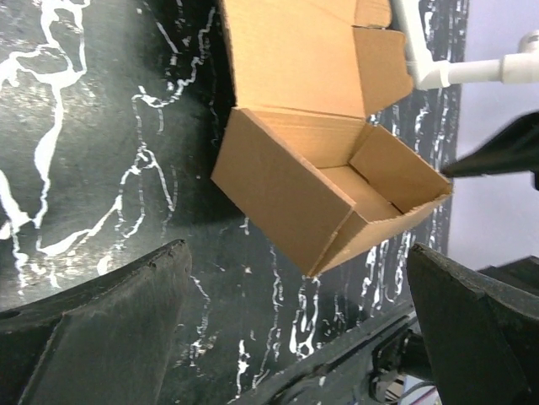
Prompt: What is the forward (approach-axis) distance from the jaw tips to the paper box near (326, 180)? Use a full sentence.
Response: Counting only the direction the gripper points, the paper box near (326, 180) is ahead of the jaw tips by 1.7 inches.

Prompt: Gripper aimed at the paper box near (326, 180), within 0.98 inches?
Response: Yes

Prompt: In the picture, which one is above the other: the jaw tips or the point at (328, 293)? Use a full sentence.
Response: In the picture, the jaw tips are above the point at (328, 293).

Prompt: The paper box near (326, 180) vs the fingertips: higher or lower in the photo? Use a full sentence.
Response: In the photo, the paper box near (326, 180) appears higher than the fingertips.

